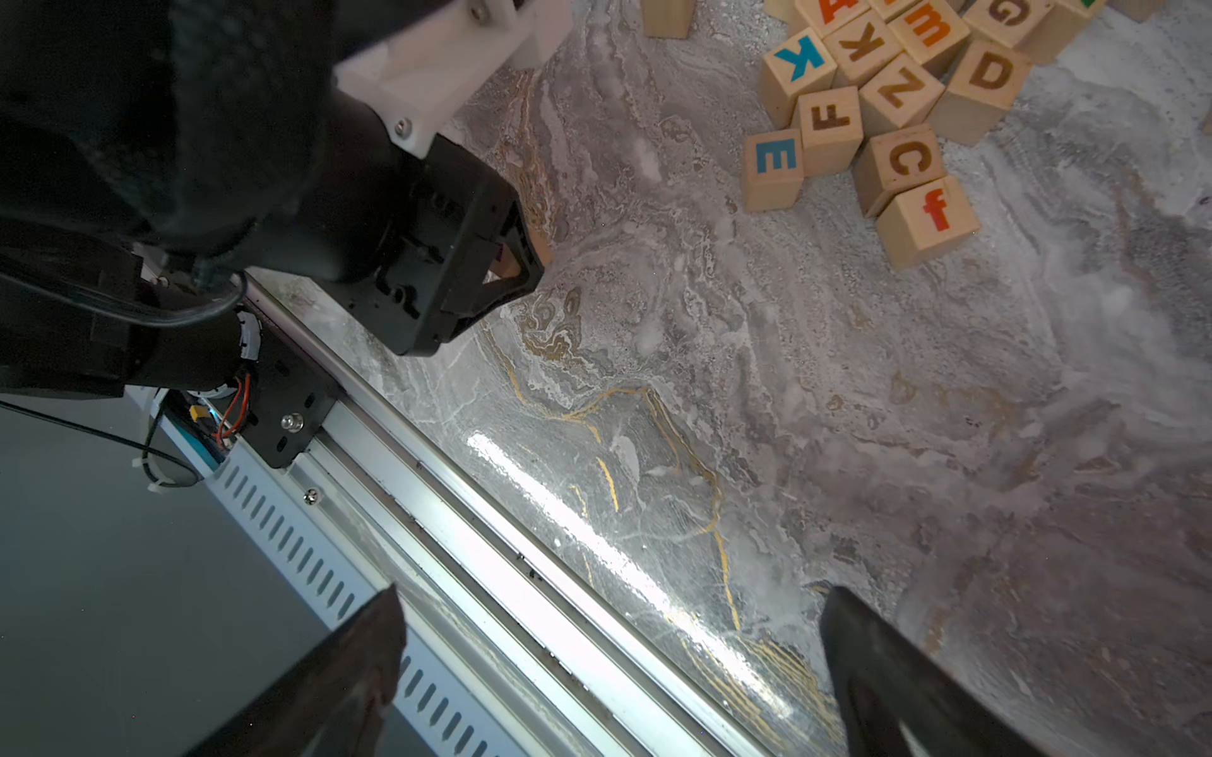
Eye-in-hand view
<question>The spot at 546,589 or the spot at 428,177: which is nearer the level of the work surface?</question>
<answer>the spot at 546,589</answer>
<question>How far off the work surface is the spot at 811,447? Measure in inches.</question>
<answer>0.0 inches</answer>
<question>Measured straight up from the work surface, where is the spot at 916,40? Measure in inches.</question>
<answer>1.2 inches</answer>
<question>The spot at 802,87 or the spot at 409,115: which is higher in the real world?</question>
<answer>the spot at 409,115</answer>
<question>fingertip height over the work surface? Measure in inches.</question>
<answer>6.3 inches</answer>
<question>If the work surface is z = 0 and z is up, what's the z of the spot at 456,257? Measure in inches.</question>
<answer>5.6 inches</answer>
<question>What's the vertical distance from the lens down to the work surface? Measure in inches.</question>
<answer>10.2 inches</answer>
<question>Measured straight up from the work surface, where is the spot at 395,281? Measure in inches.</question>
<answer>5.4 inches</answer>
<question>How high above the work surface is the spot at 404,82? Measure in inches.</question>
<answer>6.1 inches</answer>
